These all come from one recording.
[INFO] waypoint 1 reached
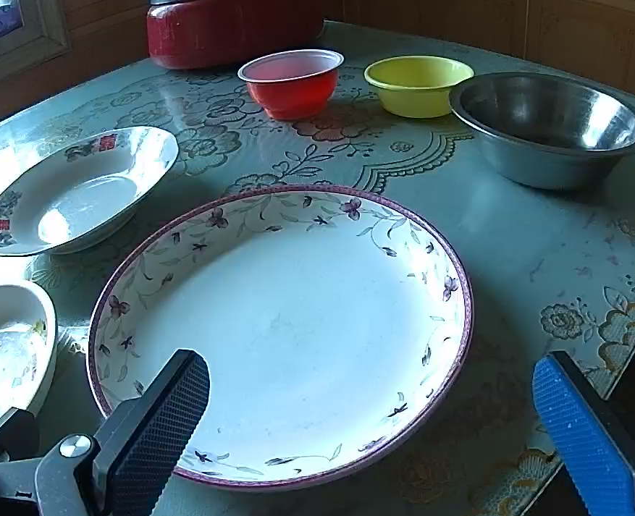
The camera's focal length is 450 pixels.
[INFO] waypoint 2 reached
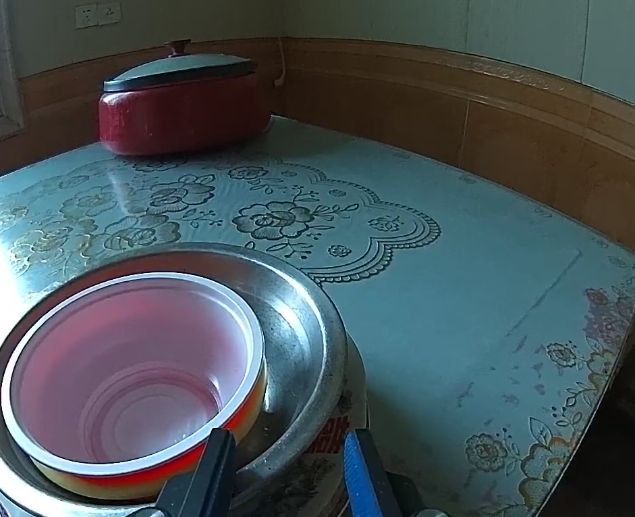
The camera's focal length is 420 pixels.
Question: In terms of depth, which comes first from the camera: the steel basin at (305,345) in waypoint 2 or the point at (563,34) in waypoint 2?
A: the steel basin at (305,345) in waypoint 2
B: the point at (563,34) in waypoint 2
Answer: A

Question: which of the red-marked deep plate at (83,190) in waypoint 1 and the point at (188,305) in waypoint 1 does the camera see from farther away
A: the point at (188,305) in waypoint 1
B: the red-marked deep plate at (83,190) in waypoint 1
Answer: B

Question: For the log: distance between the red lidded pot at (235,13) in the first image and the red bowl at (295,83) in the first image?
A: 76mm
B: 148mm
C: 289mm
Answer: C

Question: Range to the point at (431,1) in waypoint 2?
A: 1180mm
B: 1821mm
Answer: A

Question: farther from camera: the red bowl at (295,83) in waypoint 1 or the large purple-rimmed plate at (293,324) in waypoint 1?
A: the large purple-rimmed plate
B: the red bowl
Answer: B

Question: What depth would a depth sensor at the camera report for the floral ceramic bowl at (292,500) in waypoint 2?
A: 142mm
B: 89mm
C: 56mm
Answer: A

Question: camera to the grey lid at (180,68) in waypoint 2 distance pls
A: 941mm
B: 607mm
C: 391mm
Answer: B

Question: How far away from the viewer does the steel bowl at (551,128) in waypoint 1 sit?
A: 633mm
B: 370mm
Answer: B

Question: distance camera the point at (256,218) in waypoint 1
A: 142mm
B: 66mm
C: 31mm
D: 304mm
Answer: D

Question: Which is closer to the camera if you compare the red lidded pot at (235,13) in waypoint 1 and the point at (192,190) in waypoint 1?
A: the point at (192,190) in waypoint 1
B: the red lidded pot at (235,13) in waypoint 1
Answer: A

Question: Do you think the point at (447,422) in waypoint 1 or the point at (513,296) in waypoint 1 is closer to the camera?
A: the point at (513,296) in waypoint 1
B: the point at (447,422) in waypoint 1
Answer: B

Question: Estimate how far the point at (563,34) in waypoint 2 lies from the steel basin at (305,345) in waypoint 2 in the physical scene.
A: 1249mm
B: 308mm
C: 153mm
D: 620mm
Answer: A

